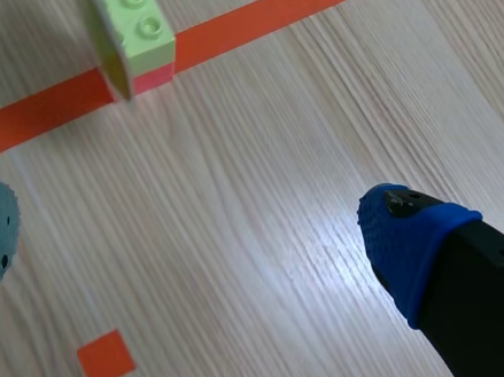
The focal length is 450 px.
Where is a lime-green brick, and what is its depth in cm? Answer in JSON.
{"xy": [146, 34], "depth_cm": 18.3}
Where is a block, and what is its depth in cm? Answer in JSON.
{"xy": [156, 78], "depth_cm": 21.5}
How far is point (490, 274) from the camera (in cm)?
7.6
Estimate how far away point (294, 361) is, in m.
0.207
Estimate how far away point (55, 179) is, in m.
0.210
